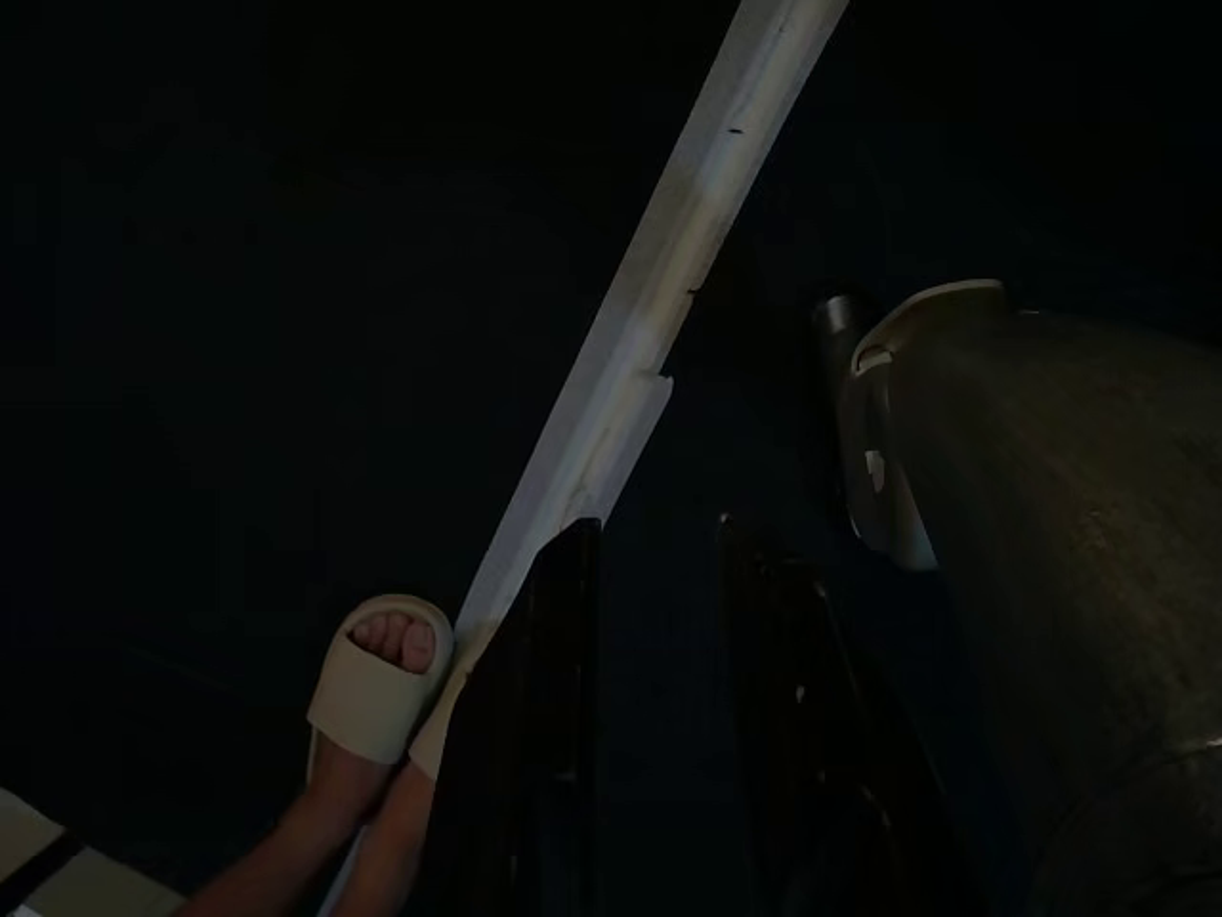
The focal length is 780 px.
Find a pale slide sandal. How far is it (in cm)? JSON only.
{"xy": [379, 684], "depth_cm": 68.0}
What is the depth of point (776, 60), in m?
0.567
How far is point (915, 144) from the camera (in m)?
0.545
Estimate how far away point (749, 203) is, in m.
0.569
